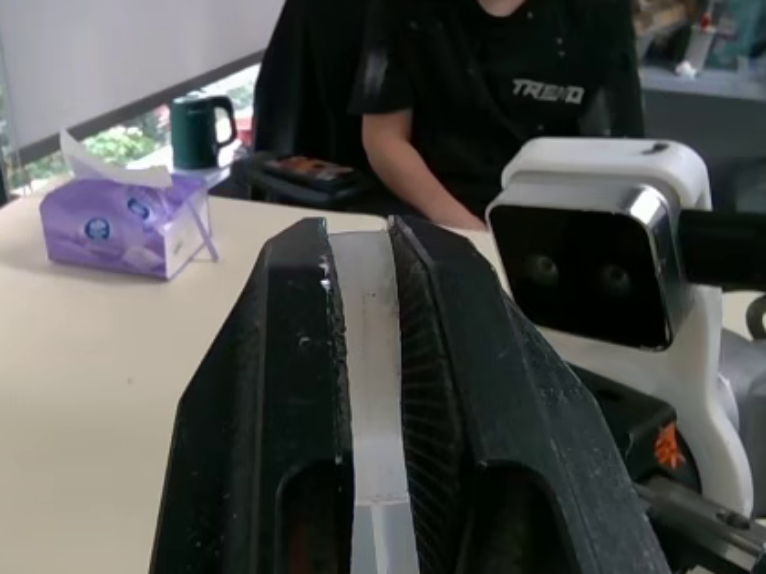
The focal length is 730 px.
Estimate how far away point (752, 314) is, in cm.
24.7
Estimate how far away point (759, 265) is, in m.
0.148
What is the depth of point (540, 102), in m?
1.055
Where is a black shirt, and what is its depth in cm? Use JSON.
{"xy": [489, 84], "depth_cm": 106.7}
